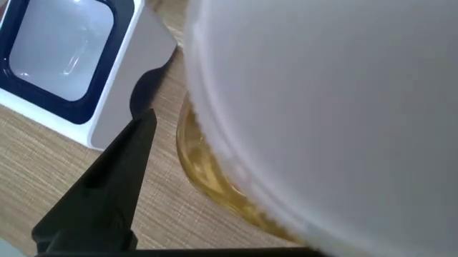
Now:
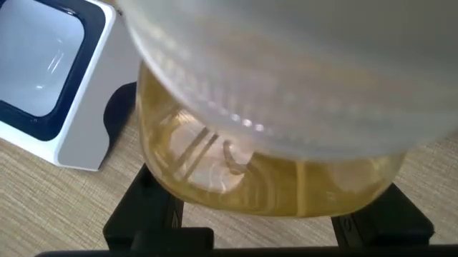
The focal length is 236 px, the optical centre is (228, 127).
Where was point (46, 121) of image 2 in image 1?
[80, 105]
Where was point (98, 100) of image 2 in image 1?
[126, 85]
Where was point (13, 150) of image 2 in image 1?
[41, 135]
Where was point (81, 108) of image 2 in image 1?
[111, 93]
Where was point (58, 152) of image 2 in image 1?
[91, 135]
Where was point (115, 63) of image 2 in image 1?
[141, 49]
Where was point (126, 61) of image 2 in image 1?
[151, 46]
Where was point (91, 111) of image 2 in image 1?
[120, 95]
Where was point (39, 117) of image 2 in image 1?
[72, 101]
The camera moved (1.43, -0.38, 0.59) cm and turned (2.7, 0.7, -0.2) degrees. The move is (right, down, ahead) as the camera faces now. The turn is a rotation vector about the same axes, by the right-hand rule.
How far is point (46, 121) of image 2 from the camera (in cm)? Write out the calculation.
Same point in image 1: (80, 105)
Lens distortion: small
Corrected for the turn = (80, 105) rotated by (-2.7, -0.7, 0.2) degrees = (77, 116)
Disparity in x = 77 - 46 = 31 px
Pixels from centre = 77 - 228 = -151 px
Depth = (focal length × move right - pixels from centre × move ahead) / disparity = (236 × 1.43 - (-151) × 0.59) / 31 = (337.48 - (-89.09)) / 31 = 426.57 / 31 = 13.8 cm
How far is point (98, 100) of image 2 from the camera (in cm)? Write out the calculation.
Same point in image 1: (126, 85)
Lens distortion: small
Corrected for the turn = (126, 85) rotated by (-2.7, -0.7, 0.2) degrees = (123, 96)
Disparity in x = 123 - 98 = 25 px
Pixels from centre = 123 - 228 = -105 px
Depth = (focal length × move right - pixels from centre × move ahead) / disparity = (236 × 1.43 - (-105) × 0.59) / 25 = (337.48 - (-61.95)) / 25 = 399.43 / 25 = 16.0 cm
